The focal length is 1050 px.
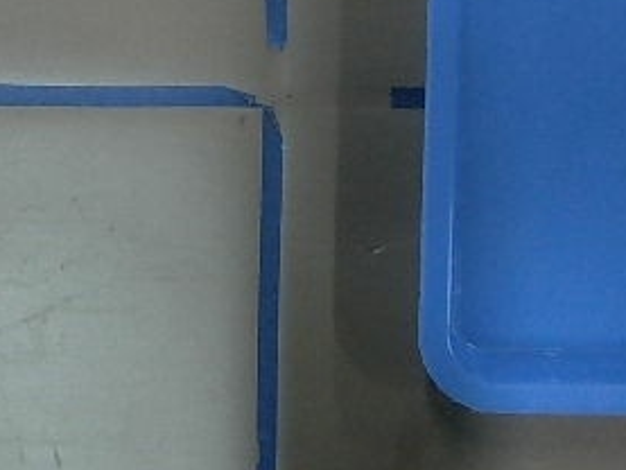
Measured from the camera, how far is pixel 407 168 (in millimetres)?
517

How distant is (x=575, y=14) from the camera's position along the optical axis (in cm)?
51.5

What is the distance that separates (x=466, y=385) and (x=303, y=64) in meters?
0.169

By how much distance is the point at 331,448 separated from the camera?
1.740 feet

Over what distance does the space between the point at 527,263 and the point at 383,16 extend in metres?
0.139

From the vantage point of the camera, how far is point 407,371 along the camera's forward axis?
529 mm

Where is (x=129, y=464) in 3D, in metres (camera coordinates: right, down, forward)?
(-0.092, 0.116, 0.521)

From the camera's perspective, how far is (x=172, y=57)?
500 mm

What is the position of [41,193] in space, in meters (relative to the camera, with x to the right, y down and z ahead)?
(-0.132, -0.020, 0.501)

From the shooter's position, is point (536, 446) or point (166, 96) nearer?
point (166, 96)

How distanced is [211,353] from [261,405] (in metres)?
0.036

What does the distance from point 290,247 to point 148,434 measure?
0.118m

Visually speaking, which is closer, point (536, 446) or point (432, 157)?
point (432, 157)

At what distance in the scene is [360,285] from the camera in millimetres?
522

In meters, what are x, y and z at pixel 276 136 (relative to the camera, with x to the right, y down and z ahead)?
(-0.018, -0.048, 0.510)

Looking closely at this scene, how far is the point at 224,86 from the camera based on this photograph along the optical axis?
0.504 metres

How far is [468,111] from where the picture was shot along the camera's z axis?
0.516 m

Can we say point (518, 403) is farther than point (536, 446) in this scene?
No

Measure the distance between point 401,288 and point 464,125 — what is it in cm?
8.4

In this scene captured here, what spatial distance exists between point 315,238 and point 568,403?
0.456ft

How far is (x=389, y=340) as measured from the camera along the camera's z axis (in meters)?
0.527
